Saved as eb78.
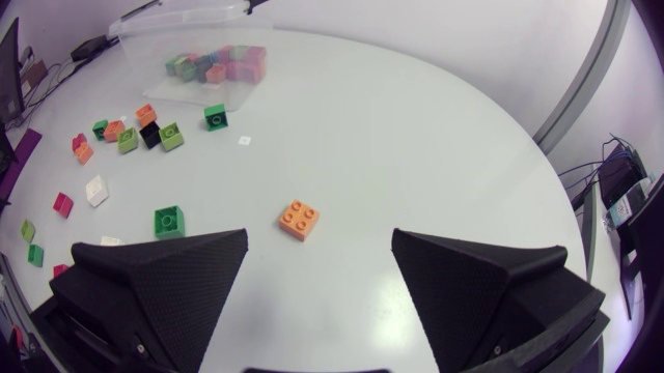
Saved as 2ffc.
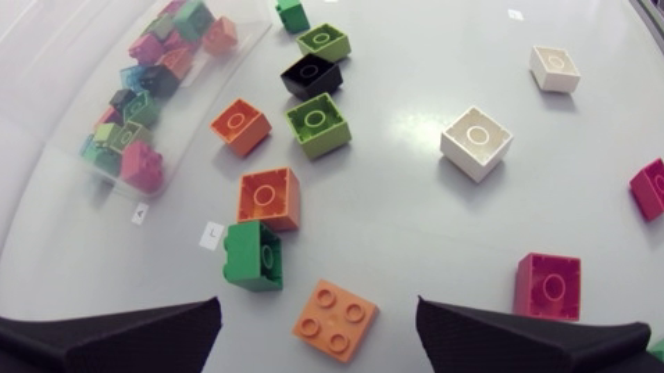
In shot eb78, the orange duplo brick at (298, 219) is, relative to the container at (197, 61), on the right.
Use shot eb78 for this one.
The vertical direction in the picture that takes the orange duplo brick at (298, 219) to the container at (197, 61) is up.
